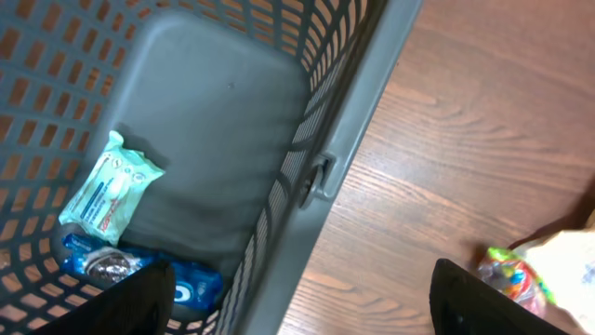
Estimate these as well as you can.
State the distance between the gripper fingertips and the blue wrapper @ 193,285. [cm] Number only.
30.2
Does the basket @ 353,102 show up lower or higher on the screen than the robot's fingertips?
Higher.
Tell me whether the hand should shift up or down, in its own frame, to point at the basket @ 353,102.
up
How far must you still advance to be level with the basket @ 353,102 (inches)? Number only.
2.4
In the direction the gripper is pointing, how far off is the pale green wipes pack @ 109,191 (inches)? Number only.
9.0
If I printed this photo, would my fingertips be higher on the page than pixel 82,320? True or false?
True.
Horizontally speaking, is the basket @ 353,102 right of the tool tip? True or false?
True.
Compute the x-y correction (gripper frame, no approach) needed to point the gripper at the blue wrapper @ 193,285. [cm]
left 12.2, down 20.5
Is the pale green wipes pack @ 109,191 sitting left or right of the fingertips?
left
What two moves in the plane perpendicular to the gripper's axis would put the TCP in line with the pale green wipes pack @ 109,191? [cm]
left 22.0, down 10.4
